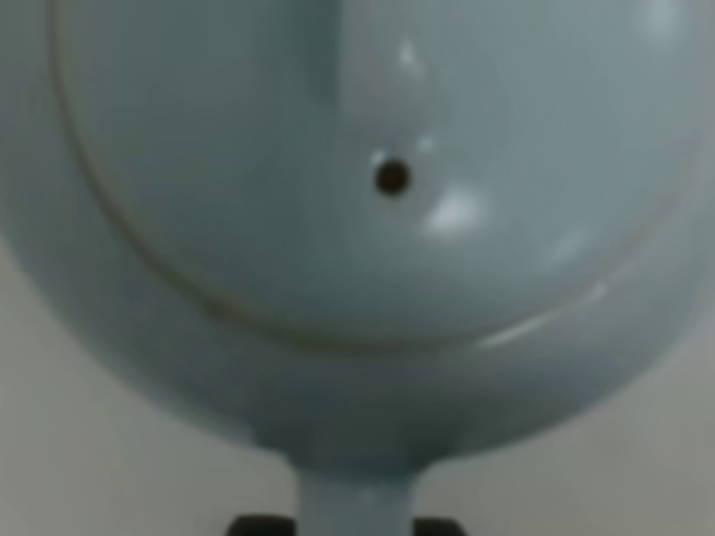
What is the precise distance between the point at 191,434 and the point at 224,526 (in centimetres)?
2.0

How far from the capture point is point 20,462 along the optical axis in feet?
0.94

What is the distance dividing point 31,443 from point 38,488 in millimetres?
10

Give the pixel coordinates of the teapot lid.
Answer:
(377, 40)

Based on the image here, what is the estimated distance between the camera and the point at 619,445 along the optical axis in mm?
255

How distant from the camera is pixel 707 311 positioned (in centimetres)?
24.4

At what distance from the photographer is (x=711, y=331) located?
9.74 inches

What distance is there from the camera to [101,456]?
0.28 metres

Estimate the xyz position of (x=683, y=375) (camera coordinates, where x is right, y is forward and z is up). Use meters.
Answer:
(0.060, 0.250, -0.020)

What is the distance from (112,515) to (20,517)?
0.02m

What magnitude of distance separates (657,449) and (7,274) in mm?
137

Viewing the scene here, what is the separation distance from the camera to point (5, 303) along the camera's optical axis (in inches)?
11.08

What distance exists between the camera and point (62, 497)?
28.5 centimetres

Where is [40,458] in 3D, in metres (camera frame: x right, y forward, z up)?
(-0.068, 0.285, -0.041)

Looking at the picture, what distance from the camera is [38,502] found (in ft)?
0.94
